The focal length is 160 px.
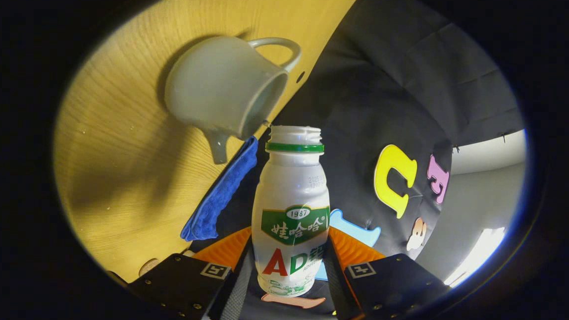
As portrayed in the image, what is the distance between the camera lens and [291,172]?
0.295ft

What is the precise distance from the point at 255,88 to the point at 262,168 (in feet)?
1.494

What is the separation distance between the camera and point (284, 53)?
0.745 feet

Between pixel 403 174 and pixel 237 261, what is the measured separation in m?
0.757

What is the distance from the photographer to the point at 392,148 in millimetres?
570

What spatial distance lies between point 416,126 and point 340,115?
472mm

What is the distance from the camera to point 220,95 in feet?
0.251

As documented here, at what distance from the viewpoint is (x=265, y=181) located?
0.312 ft

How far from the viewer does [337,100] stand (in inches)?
23.09

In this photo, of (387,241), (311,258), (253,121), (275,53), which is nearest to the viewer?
(311,258)

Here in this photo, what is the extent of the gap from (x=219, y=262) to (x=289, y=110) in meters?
0.594

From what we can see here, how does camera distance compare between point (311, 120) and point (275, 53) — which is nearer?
point (275, 53)

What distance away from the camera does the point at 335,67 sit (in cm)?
56.0

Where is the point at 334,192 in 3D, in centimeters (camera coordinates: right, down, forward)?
(17.1, 12.9, 51.3)

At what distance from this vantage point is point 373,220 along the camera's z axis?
0.506 metres

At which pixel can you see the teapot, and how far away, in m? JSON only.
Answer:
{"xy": [225, 96], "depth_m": 0.077}

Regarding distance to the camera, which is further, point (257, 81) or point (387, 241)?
point (387, 241)

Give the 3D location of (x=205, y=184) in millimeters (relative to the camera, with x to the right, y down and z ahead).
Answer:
(-169, 58, 307)
